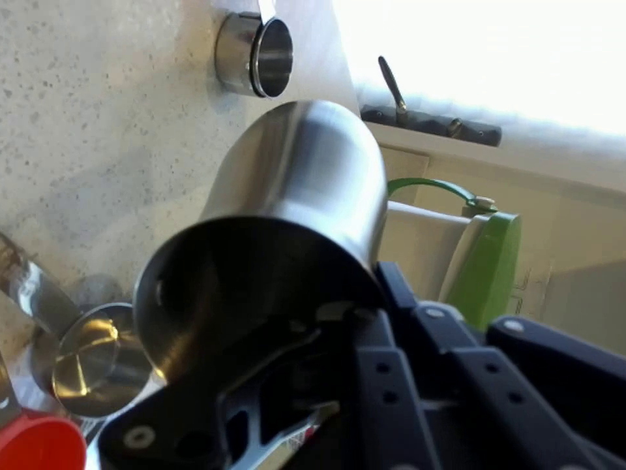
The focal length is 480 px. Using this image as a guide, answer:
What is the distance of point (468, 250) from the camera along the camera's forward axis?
0.348 metres

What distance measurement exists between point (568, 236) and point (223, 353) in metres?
0.708

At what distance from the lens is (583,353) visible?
11.3cm

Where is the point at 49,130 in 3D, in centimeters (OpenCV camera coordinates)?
(-12.3, -4.9, 21.6)

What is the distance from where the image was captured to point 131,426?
0.084 m

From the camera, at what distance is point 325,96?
1.760ft

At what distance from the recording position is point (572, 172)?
0.707 metres

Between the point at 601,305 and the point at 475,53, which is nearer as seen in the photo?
the point at 601,305

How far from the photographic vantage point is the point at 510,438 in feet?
0.259

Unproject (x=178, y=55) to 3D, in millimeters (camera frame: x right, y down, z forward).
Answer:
(-82, -109, 286)

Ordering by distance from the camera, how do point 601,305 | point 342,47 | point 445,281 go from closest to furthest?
point 445,281, point 342,47, point 601,305

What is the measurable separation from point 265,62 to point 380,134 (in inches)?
18.93

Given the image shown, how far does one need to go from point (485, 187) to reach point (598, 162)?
225 millimetres

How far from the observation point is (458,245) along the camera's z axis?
0.352 meters

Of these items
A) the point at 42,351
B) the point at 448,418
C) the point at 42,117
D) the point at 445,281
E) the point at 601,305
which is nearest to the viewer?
the point at 448,418

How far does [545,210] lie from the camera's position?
28.08 inches

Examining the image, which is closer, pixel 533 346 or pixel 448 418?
pixel 448 418

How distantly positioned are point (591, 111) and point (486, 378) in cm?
80.9

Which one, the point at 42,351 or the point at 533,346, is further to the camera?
the point at 42,351

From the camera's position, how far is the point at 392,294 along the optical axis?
0.140 meters

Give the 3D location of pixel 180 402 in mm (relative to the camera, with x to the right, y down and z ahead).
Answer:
(-25, 32, 91)

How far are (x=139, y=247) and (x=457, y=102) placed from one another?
68.7cm

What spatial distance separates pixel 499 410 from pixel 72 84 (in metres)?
0.224
